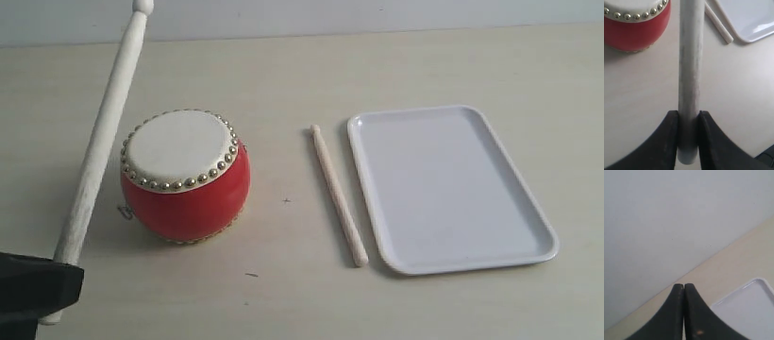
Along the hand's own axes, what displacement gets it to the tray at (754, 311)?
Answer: Right 17 cm; down 21 cm; forward 23 cm
